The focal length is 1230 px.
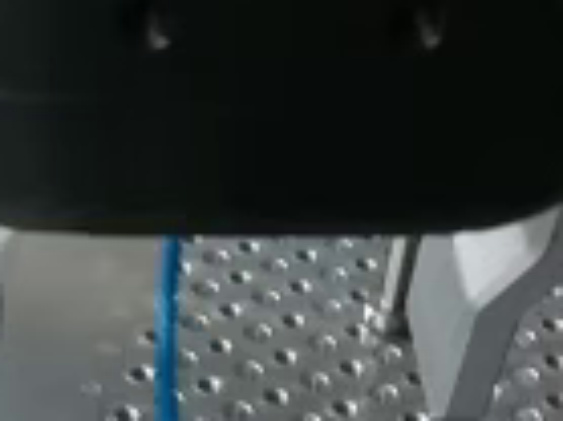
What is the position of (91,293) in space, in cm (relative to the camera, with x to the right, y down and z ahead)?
(-6.1, 2.7, 39.4)

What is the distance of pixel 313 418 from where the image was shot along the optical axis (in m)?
0.35

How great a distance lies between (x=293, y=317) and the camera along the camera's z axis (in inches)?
15.60

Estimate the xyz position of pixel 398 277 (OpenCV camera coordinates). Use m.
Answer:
(0.036, 0.021, 0.391)

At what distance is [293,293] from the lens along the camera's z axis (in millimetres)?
406

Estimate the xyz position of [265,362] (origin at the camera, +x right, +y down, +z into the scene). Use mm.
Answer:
(-5, 46, 372)

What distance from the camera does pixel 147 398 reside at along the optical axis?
35.1 centimetres

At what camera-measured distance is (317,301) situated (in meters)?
0.40

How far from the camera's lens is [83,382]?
0.35 metres

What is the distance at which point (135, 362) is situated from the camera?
366mm

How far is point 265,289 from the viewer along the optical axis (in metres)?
0.41

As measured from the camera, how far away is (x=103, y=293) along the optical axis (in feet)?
1.30
